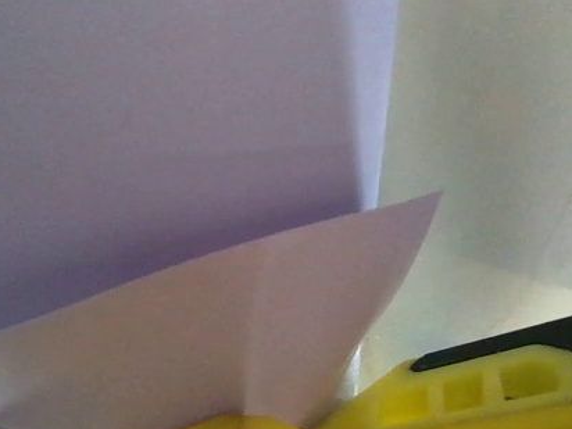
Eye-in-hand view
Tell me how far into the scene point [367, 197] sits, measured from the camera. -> 4.4 inches
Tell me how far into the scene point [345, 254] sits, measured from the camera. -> 4.1 inches
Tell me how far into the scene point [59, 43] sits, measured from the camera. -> 2.4 inches
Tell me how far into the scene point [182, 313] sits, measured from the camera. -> 3.2 inches
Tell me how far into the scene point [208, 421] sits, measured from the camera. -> 3.4 inches
